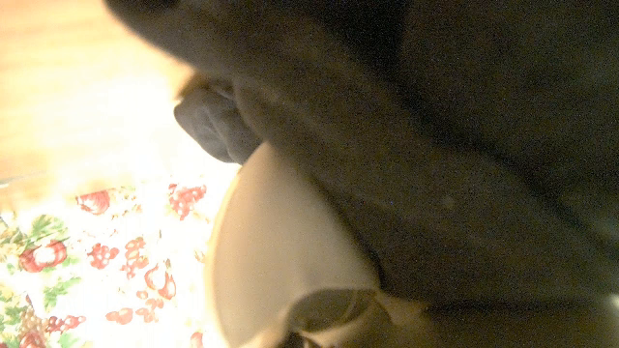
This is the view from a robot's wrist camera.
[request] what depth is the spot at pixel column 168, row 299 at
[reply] ~50.7 centimeters
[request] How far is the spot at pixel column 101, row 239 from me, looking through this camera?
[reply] ~48.6 centimeters
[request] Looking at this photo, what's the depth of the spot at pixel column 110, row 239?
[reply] ~49.1 centimeters
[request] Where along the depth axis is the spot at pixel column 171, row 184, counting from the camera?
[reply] ~47.8 centimeters
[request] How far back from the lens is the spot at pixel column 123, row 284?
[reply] ~50.4 centimeters
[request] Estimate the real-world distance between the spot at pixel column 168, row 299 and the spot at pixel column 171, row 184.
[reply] ~25.3 centimeters
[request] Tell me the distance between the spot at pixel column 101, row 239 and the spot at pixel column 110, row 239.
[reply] ~1.8 centimeters
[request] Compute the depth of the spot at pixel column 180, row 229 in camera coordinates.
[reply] ~48.4 centimeters
